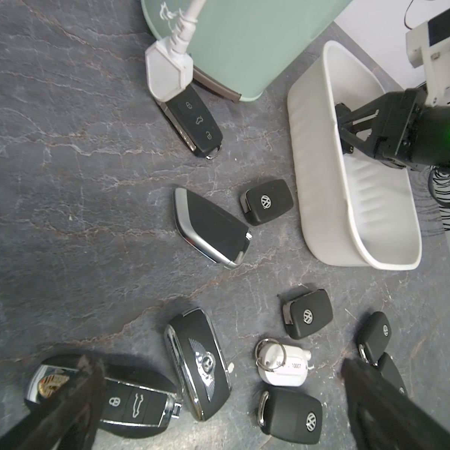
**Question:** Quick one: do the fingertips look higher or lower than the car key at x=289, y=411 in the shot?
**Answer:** higher

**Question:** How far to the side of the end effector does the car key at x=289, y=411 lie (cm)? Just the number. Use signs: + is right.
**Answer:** 5.4

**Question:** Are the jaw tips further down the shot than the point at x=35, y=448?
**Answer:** no

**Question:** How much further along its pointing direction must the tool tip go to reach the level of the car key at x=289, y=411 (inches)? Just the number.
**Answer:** 2.2

